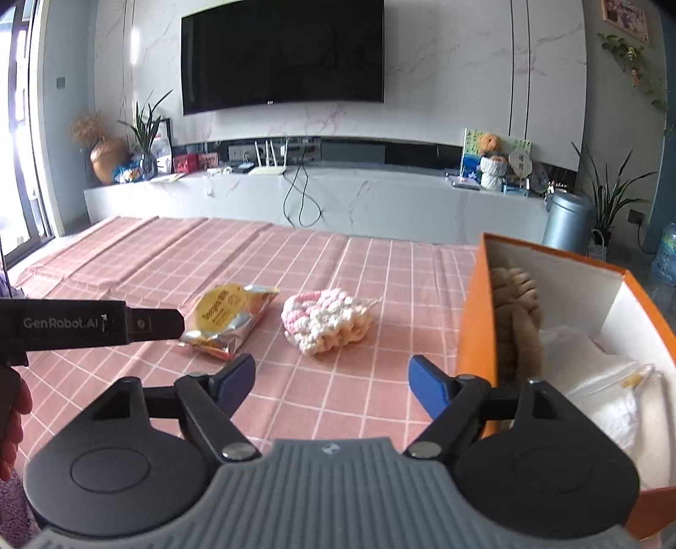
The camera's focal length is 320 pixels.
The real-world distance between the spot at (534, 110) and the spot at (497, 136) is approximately 0.31 metres.
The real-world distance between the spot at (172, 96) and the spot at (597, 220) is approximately 2.65 metres.
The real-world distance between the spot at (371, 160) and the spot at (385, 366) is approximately 1.53 metres.
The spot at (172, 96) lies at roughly 1.59 metres from the camera.
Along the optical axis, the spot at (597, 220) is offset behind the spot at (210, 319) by 0.93 metres.
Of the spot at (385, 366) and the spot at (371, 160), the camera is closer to the spot at (385, 366).
